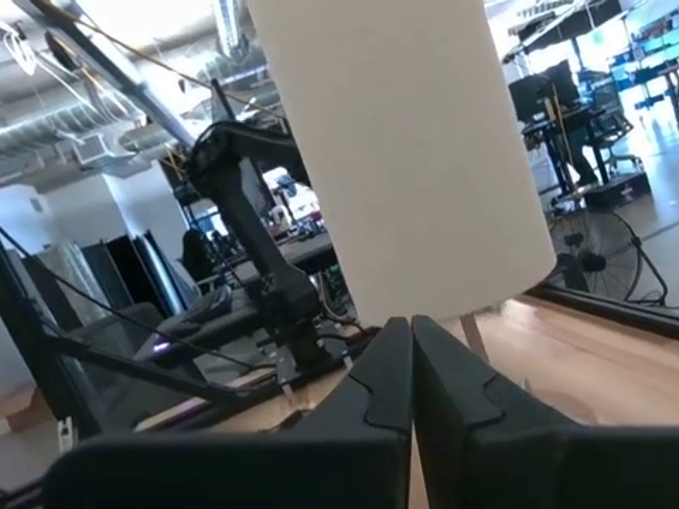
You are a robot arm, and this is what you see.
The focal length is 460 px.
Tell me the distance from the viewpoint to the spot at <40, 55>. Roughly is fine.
Roughly 11 feet.
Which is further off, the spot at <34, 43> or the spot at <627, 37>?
The spot at <627, 37>.
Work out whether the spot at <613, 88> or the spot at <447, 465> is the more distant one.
The spot at <613, 88>.
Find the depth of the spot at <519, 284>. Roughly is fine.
Roughly 1 foot.
